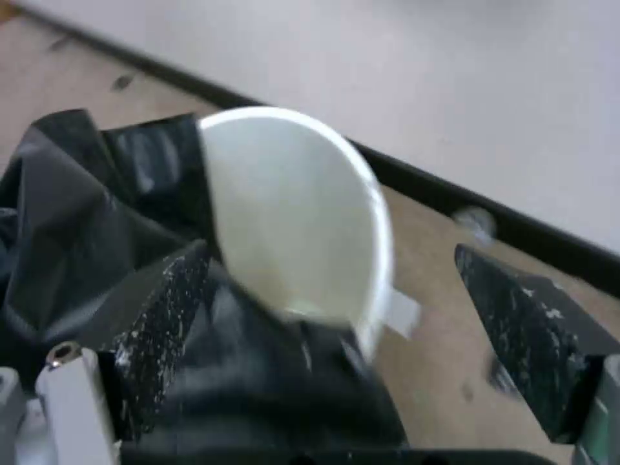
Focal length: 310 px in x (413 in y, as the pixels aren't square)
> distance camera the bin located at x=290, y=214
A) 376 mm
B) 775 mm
A
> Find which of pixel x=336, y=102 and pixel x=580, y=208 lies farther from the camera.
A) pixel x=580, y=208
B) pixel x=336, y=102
B
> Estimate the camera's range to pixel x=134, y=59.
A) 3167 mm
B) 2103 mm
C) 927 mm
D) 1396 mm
C
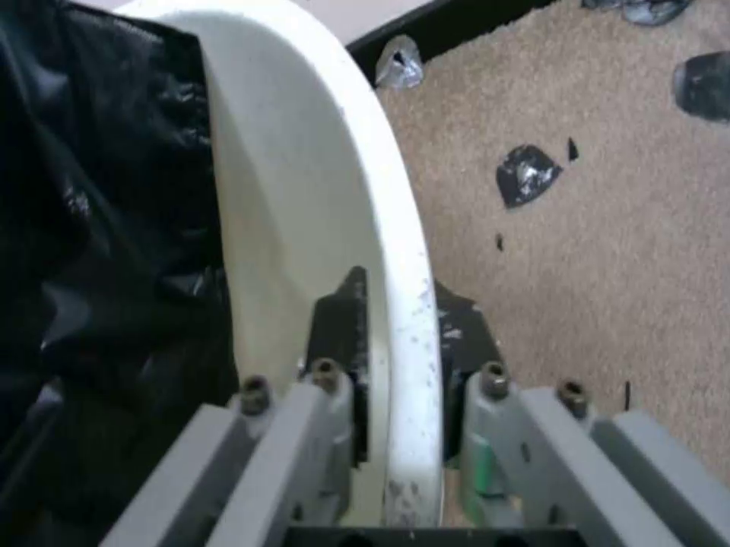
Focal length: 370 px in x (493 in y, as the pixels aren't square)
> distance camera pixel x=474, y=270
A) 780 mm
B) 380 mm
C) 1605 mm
B
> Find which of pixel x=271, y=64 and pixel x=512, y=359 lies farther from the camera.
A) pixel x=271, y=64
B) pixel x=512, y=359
B
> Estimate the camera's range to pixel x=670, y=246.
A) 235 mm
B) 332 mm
B
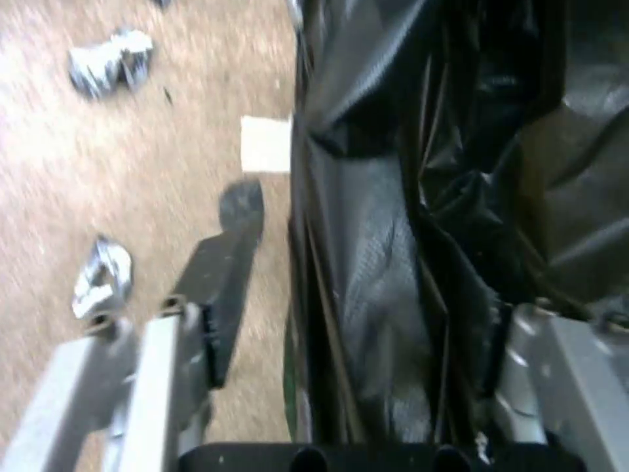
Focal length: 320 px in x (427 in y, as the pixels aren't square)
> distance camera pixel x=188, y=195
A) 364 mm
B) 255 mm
A
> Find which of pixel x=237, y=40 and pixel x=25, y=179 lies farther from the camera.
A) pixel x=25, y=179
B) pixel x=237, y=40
B
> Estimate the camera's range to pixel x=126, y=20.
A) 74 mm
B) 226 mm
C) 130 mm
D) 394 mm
D
